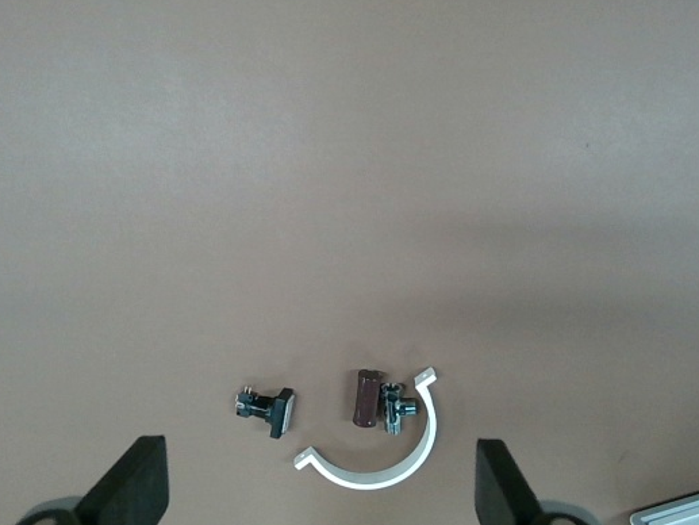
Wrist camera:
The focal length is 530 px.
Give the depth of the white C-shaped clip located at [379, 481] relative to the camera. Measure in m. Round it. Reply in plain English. The depth of the white C-shaped clip located at [379, 481] is 0.63 m.
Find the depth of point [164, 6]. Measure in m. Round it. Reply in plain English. The distance from the camera to point [164, 6] is 0.54 m.
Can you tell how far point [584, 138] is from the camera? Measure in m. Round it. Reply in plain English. From the lens, point [584, 138] is about 0.57 m away.
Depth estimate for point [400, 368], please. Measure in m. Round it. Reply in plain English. Measured from the camera, point [400, 368] is 0.62 m away.
